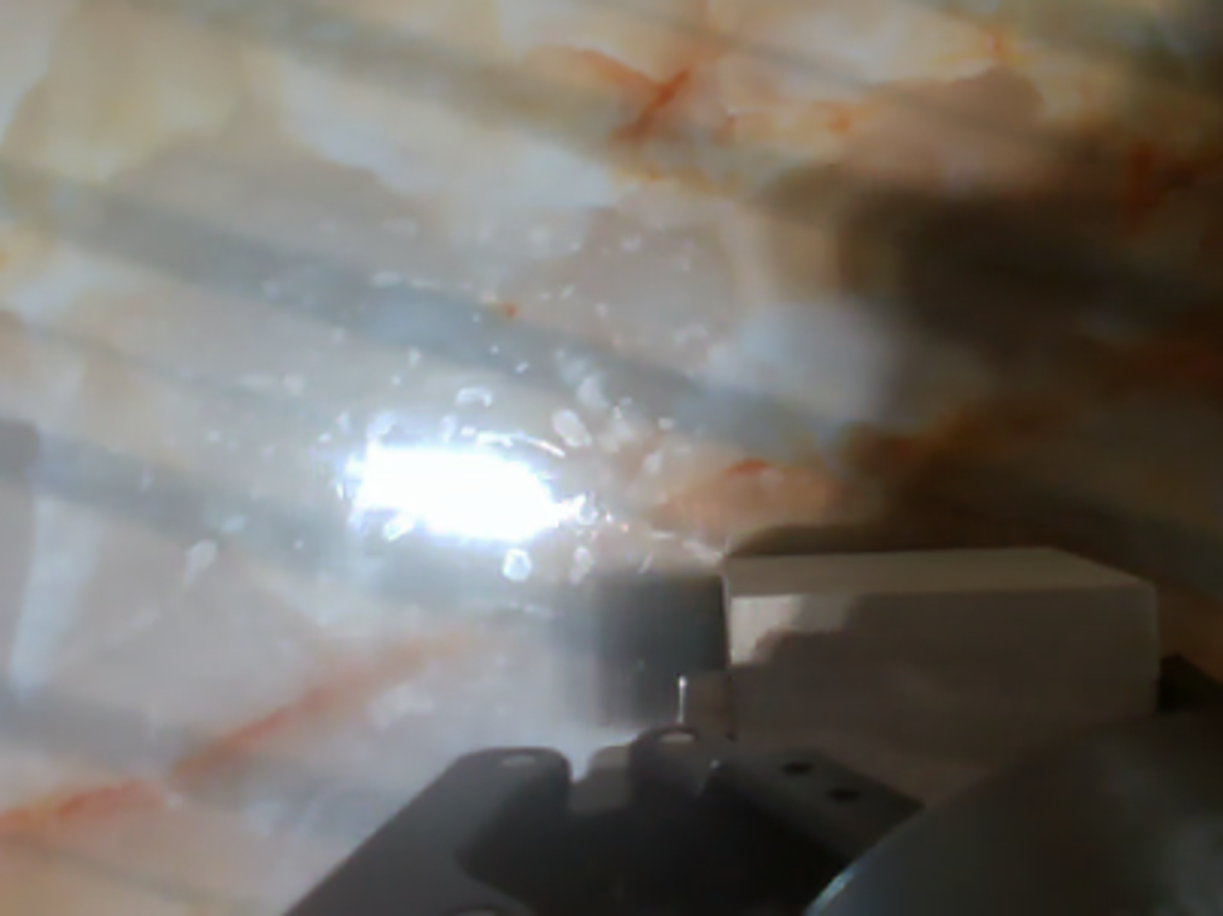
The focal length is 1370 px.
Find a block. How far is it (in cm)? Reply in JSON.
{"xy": [930, 662], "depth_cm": 17.6}
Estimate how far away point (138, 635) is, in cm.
25.2
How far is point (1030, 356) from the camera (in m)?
0.26
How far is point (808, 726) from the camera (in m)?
0.18
